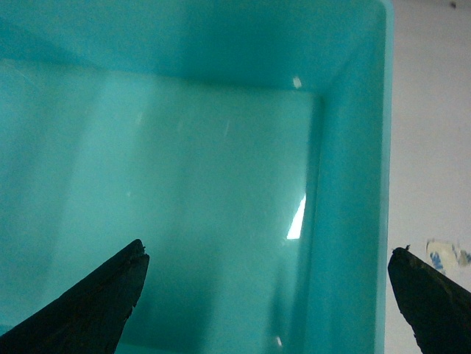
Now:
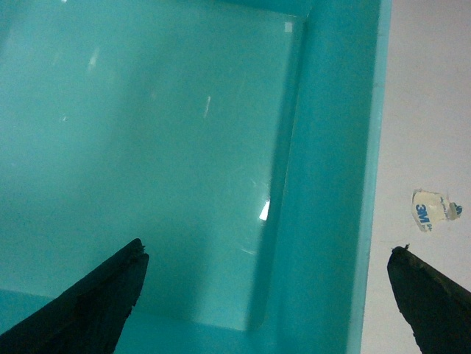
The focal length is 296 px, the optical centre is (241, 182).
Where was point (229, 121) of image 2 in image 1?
[262, 187]
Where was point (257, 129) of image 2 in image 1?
[287, 192]
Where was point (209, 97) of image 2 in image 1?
[244, 167]
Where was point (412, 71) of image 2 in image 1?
[418, 131]
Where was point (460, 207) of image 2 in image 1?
[469, 254]
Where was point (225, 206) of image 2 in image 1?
[263, 262]
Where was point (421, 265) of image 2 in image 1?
on the gripper
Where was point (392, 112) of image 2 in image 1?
[403, 170]
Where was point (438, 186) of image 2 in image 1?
[449, 235]
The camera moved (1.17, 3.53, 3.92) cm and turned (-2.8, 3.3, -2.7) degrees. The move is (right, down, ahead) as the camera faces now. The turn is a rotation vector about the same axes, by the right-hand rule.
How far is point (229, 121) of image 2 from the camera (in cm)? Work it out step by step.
Match in image 1: (262, 187)
Lens distortion: small
With the camera's turn undone = (262, 187) rotated by (2.8, -3.3, 2.7) degrees = (245, 173)
Parallax in y = 173 - 121 = 52 px
Pixels from centre = 173 - 182 = -9 px
Depth = (focal length * move down - pixels from centre * move ahead) / parallax = (296 * 3.53 - (-9) * 3.92) / 52 = (1044.88 - (-35.28)) / 52 = 1080.16 / 52 = 20.8 cm
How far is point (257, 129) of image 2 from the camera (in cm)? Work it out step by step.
Match in image 1: (287, 192)
Lens distortion: small
With the camera's turn undone = (287, 192) rotated by (2.8, -3.3, 2.7) degrees = (269, 179)
Parallax in y = 179 - 129 = 50 px
Pixels from centre = 179 - 182 = -3 px
Depth = (focal length * move down - pixels from centre * move ahead) / parallax = (296 * 3.53 - (-3) * 3.92) / 50 = (1044.88 - (-11.76)) / 50 = 1056.64 / 50 = 21.1 cm
